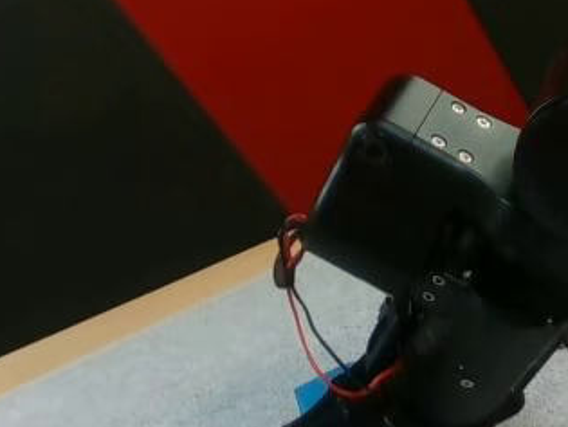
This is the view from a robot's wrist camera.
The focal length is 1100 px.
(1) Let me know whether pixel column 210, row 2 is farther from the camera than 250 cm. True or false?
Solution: False
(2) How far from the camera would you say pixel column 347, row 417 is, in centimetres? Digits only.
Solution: 48.2
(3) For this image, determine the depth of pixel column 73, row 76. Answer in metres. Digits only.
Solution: 1.047
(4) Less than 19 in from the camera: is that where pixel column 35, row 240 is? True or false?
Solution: False
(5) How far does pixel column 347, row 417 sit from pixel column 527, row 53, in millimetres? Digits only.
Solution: 845
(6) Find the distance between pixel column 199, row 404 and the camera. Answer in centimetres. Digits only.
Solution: 68.4
